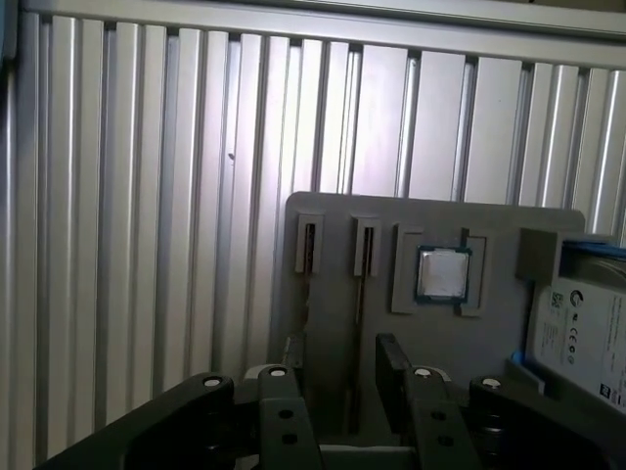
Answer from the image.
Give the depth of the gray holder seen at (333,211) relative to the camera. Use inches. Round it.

10 inches

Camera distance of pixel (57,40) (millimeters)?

243 millimeters

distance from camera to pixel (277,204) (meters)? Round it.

0.26 meters

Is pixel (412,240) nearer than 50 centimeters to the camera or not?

Yes

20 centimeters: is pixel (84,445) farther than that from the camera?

No

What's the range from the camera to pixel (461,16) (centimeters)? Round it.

25 centimeters

